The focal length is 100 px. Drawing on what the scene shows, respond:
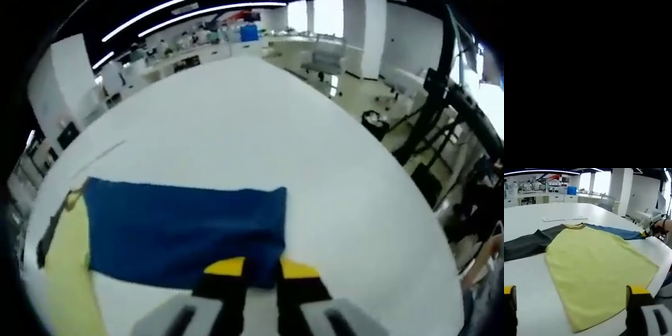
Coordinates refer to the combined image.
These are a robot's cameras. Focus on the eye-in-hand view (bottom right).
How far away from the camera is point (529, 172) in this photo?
3602 millimetres

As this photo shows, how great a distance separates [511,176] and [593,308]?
6.986 m

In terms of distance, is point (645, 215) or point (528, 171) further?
point (528, 171)

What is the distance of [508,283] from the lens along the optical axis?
0.168m

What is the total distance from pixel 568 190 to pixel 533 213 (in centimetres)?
222.9

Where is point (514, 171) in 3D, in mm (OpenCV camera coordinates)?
(-3935, -4648, 2850)

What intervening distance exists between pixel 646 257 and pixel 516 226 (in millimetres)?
639

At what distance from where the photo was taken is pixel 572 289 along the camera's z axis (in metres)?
0.207

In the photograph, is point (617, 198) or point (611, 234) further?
point (617, 198)

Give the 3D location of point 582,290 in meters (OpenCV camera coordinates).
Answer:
(-0.010, 0.087, 0.212)

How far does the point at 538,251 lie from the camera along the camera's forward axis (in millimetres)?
288

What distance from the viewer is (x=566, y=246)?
1.095 feet

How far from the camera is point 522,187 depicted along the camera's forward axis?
362.7cm

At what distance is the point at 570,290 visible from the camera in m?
0.204

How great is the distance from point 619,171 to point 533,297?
4.917 metres

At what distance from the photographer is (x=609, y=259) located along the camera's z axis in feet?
1.058

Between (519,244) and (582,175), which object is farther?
(582,175)
